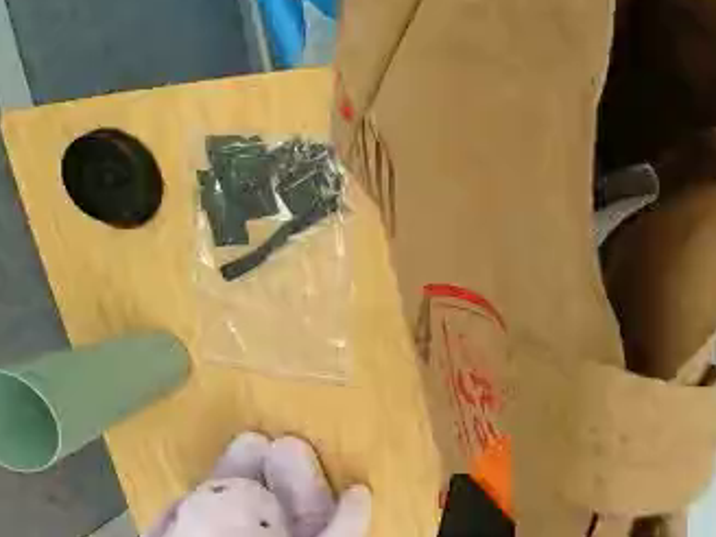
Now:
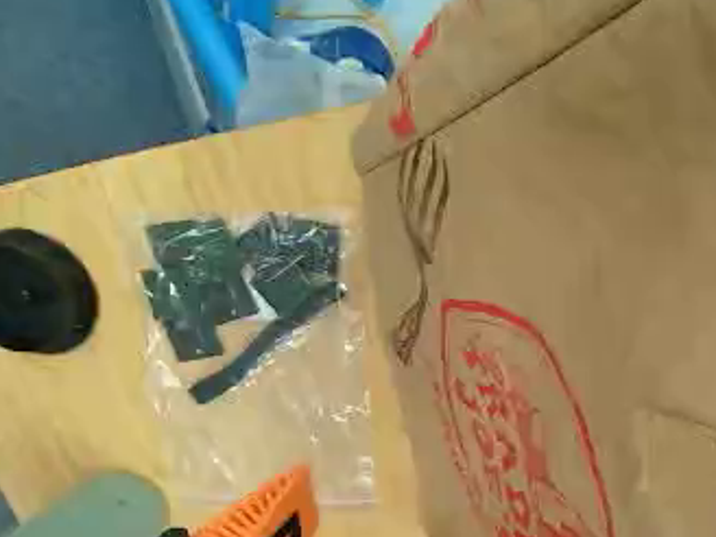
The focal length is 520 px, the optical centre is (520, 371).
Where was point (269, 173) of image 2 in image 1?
[298, 105]
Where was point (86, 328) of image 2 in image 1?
[151, 210]
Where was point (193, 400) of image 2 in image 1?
[221, 277]
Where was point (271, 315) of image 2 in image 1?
[287, 216]
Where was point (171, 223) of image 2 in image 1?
[223, 136]
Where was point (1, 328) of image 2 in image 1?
[88, 201]
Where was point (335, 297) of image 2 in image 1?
[335, 208]
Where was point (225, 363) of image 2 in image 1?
[249, 251]
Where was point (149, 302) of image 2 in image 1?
[200, 195]
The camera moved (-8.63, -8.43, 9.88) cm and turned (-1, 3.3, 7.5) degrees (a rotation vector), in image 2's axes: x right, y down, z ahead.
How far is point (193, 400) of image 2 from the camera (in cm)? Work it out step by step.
In image 1: (221, 277)
Lens distortion: small
Without the rotation = (221, 277) rotated by (1, -3.3, -7.5) degrees = (168, 307)
Parallax in y = 307 - 400 = -93 px
Pixels from centre = 307 - 371 = -64 px
Depth = (focal length * move down - pixels from centre * move ahead) / parallax = (520 * (-8.43) - (-64) * 9.88) / (-93) = (-4383.6 - (-632.32)) / (-93) = -3751.28 / (-93) = 40.3 cm
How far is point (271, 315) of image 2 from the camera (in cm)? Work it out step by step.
In image 1: (287, 216)
Lens distortion: small
Without the rotation = (287, 216) rotated by (1, -3.3, -7.5) degrees = (229, 236)
Parallax in y = 236 - 315 = -79 px
Pixels from centre = 236 - 371 = -135 px
Depth = (focal length * move down - pixels from centre * move ahead) / parallax = (520 * (-8.43) - (-135) * 9.88) / (-79) = (-4383.6 - (-1333.8)) / (-79) = -3049.8 / (-79) = 38.6 cm
